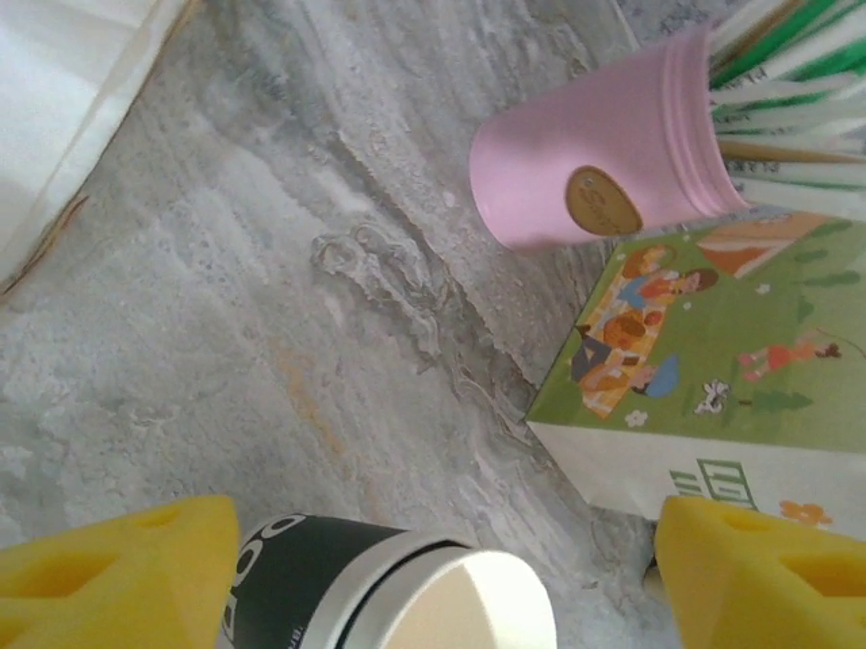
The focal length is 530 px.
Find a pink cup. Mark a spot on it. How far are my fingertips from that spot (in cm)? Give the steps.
Where the fingertips would meet: pixel (447, 524), depth ≈ 9.3 cm
Pink cup: pixel (609, 156), depth ≈ 28.9 cm
Ahead = object depth - fingertip depth = 28.9 - 9.3 = 19.6 cm
Right of the fingertips ≈ 9.2 cm
Down from the fingertips ≈ -12.8 cm
Straight-line distance = √(ahead² + right² + down²) = √(19.6² + 9.2² + (-12.8)²) = 25.2 cm
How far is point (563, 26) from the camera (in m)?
0.46
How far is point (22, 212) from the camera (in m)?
0.17
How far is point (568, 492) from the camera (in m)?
0.42
